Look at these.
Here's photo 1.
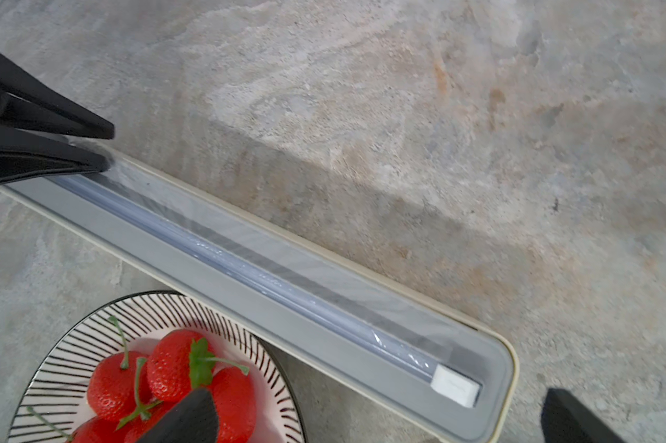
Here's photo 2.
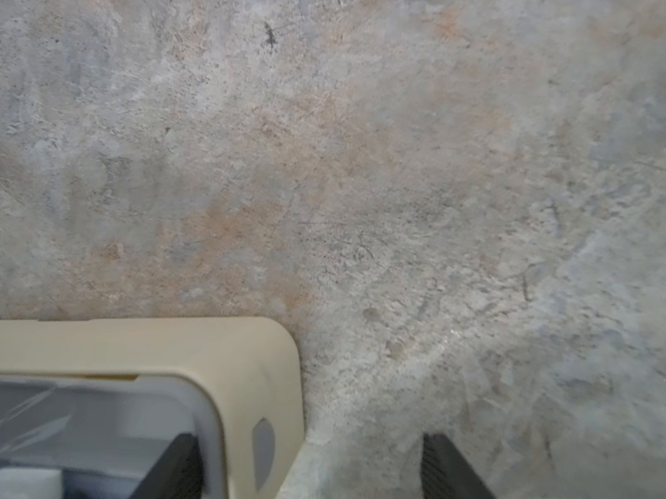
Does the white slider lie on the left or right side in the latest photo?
left
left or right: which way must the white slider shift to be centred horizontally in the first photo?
left
